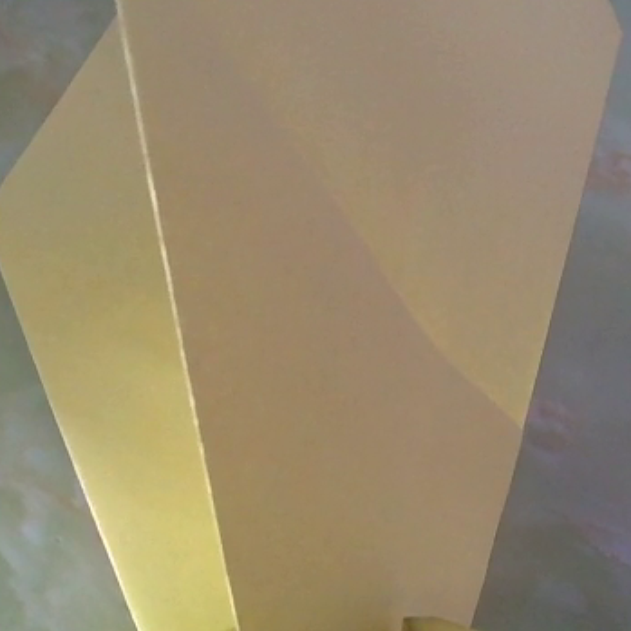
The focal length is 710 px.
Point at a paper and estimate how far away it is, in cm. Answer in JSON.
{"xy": [326, 387], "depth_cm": 9.9}
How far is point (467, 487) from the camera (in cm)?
11.4
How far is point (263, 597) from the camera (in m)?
0.08
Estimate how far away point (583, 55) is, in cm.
15.1
